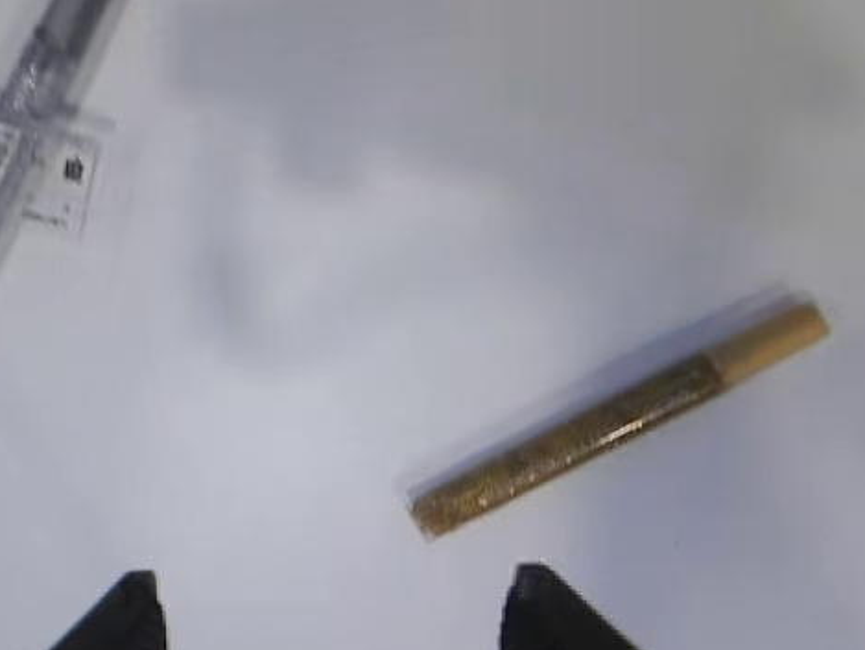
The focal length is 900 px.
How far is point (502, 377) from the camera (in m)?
0.272
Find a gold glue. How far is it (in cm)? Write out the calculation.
Position in the image: (618, 416)
Edge pixels: (415, 523), (821, 316)
Apparent span = √((821 − 415)² + (523 − 316)²) = 456 px
Real span ≈ 12.8 cm
Depth = focal length × real span / apparent span = 900 × 12.8 / 456 = 25.3 cm
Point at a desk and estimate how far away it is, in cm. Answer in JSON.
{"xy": [349, 198], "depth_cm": 26.2}
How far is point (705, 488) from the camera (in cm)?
27.8
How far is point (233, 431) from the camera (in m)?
0.281
